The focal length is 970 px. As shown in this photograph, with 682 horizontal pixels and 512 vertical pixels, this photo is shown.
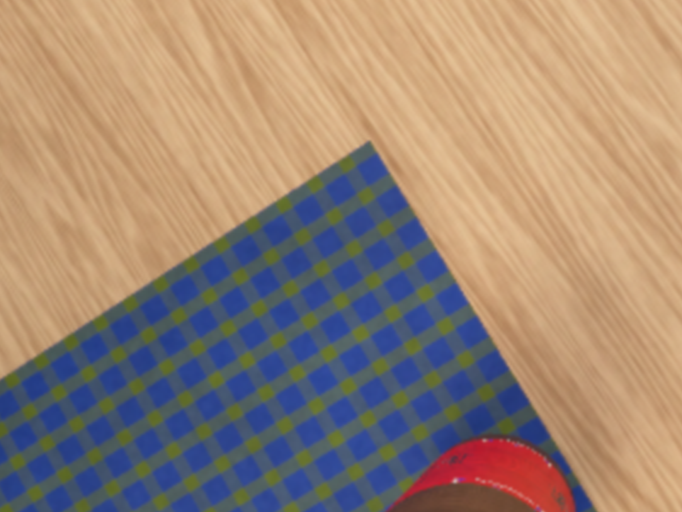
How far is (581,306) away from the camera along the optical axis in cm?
31.6

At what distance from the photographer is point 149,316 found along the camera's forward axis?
350mm

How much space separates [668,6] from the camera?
1.036 ft

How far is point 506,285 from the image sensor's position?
1.058 feet

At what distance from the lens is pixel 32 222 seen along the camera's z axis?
36.4cm

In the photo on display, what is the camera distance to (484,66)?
329 millimetres
